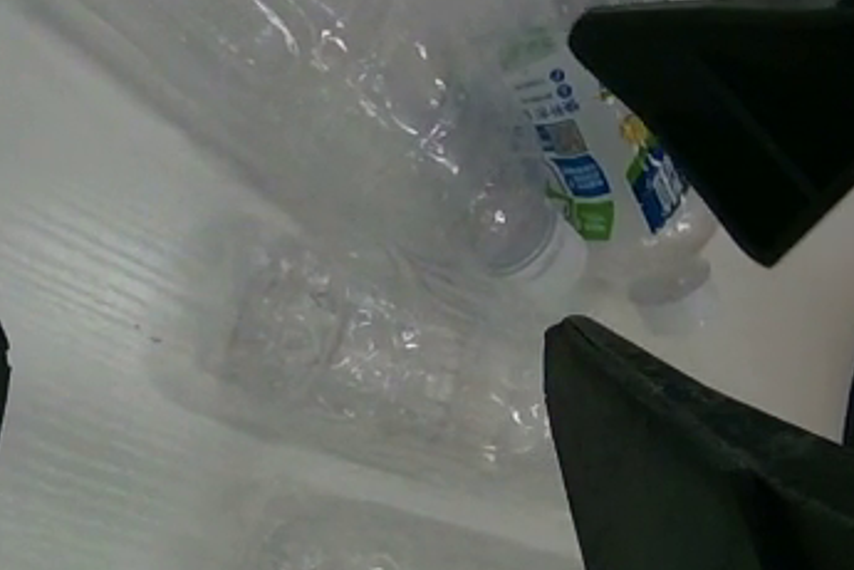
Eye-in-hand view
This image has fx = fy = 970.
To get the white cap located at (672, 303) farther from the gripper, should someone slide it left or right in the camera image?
right
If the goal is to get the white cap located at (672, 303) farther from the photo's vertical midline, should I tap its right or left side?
left
